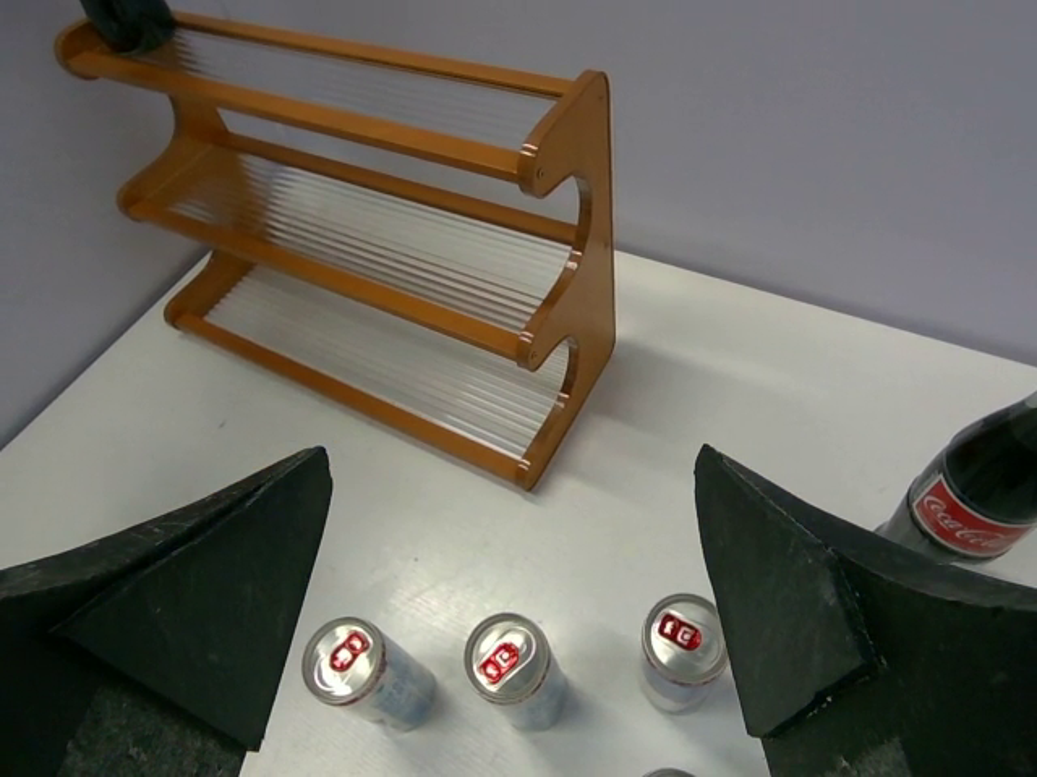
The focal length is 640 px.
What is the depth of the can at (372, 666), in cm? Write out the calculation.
True span: about 4.8 cm
Edge pixels: (355, 713), (385, 636)
Span in the image = sqrt((385 - 355)^2 + (713 - 636)^2) = 83 px
Distance = focal length * true span / span in the image = 640 * 4.8 / 83 = 37.0 cm
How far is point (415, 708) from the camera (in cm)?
46.1
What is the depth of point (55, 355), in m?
0.722
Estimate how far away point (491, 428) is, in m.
0.626
